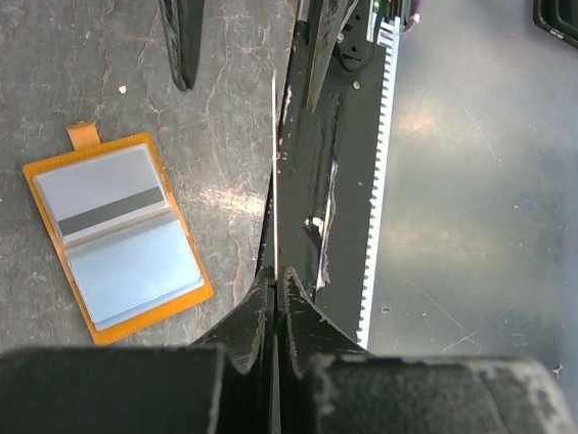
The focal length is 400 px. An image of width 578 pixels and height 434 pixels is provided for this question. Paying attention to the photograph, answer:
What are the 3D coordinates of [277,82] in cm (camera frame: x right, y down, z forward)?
(-1.2, -14.0, 41.8)

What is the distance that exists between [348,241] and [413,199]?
0.10 meters

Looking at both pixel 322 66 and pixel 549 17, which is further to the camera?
pixel 549 17

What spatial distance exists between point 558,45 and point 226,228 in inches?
22.56

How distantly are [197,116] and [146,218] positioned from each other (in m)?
0.11

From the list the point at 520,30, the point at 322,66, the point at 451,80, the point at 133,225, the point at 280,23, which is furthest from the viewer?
the point at 520,30

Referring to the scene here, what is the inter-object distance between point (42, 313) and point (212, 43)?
288 millimetres

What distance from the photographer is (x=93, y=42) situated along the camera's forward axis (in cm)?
35.2

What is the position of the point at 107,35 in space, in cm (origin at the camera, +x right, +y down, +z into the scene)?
(-16.3, -16.4, 35.7)

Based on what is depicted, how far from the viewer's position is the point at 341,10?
121 millimetres

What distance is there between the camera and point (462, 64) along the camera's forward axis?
0.52 m

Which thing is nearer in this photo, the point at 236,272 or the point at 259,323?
the point at 259,323

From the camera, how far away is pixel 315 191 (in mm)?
417

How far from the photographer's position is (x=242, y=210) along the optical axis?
1.266 ft

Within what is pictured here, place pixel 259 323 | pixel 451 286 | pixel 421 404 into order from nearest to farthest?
pixel 421 404, pixel 259 323, pixel 451 286

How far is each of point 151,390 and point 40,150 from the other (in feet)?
1.18

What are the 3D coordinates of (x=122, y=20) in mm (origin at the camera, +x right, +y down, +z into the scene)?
(-153, -180, 364)

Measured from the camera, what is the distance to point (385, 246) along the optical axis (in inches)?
17.28

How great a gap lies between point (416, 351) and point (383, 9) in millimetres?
528

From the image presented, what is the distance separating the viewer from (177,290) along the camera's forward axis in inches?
13.54

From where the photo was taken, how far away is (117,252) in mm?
328

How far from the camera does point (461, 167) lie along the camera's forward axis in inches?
19.52

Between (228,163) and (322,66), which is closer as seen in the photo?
(322,66)
